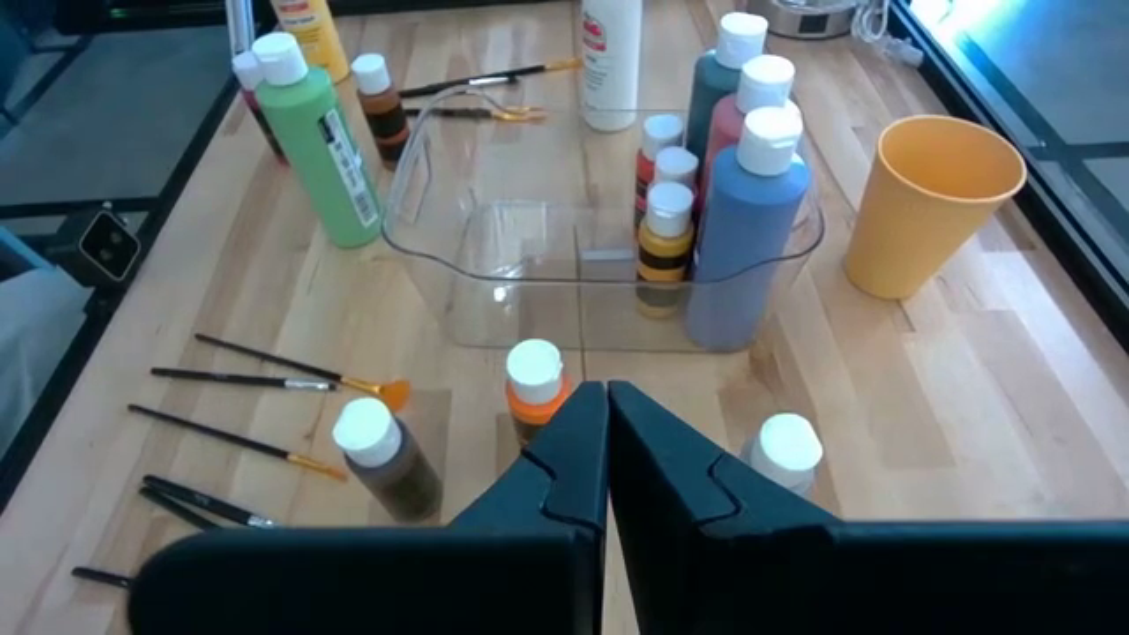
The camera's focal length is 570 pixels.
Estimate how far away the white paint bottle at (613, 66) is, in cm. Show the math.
True size ≈ 4.8 cm
Edges: (584, 66), (639, 66)
Size in the image = 639 − 584 = 55 px
Depth = focal length × true size / size in the image = 570 × 4.8 / 55 = 49.7 cm
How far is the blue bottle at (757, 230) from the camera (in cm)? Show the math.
True size ≈ 4.3 cm
Edges: (707, 213), (785, 241)
Size in the image = √((785 − 707)² + (241 − 213)²) = 83 px
Depth = focal length × true size / size in the image = 570 × 4.3 / 83 = 29.5 cm
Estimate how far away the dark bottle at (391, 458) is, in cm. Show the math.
True size ≈ 3.1 cm
Edges: (361, 482), (414, 441)
Size in the image = √((414 − 361)² + (482 − 441)²) = 67 px
Depth = focal length × true size / size in the image = 570 × 3.1 / 67 = 26.4 cm
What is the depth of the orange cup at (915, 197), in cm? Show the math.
True size ≈ 7.5 cm
Edges: (875, 157), (960, 242)
Size in the image = √((960 − 875)² + (242 − 157)²) = 120 px
Depth = focal length × true size / size in the image = 570 × 7.5 / 120 = 35.6 cm
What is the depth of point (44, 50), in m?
2.38
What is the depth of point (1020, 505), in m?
0.32
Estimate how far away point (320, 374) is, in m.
0.40
